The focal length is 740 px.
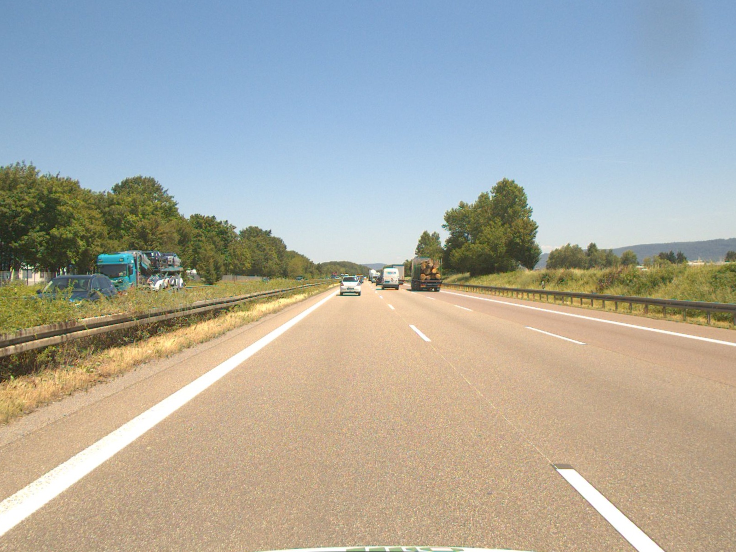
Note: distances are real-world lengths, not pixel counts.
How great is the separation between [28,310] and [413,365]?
6110 millimetres

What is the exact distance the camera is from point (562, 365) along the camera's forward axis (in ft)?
43.0

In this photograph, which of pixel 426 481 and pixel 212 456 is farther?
pixel 212 456

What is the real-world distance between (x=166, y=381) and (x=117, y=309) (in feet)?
15.9

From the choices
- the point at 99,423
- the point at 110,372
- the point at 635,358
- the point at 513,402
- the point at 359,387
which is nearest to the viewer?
the point at 99,423

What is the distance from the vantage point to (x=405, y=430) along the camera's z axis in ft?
24.5

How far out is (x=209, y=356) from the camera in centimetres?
1404

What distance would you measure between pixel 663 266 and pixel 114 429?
130ft

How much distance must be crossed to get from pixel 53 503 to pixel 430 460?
2.90 meters

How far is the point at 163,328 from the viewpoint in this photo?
17.7 metres

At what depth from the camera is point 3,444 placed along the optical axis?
689 centimetres

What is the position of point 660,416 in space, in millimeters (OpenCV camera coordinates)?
(3308, 1512, 8415)

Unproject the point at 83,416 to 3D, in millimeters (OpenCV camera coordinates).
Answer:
(-3122, 1465, 8149)

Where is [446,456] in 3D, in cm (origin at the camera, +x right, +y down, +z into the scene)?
(66, 144, 626)

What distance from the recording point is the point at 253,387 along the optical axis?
10132mm

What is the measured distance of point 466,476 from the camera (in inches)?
226

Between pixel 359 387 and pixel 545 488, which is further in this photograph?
pixel 359 387

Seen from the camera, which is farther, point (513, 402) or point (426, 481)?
point (513, 402)

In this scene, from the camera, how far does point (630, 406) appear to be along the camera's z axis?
9037mm

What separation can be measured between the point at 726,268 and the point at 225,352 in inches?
1088

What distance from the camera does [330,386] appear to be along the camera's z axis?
10.3 metres

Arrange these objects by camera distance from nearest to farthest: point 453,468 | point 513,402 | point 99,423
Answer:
point 453,468, point 99,423, point 513,402

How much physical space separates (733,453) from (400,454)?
296cm
